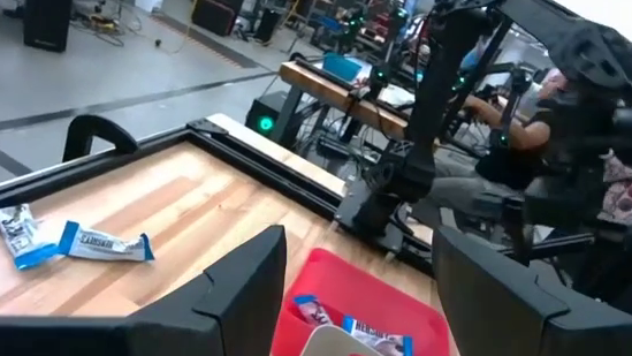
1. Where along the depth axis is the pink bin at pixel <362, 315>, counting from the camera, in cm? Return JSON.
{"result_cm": 46.1}
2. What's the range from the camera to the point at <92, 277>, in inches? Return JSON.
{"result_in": 14.8}
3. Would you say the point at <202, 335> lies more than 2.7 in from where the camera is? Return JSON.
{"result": false}
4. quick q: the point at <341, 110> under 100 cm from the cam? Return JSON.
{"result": false}
